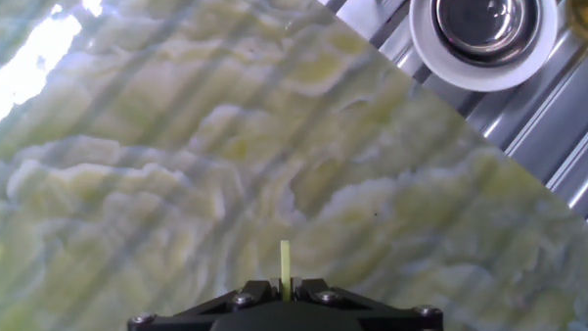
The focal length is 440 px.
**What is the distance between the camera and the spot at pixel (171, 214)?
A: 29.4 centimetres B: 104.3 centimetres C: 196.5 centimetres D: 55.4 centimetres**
A

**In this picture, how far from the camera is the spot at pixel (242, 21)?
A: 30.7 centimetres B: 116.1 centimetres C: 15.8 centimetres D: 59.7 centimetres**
A

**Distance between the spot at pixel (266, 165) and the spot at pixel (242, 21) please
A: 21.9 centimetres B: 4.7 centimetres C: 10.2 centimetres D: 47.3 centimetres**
C

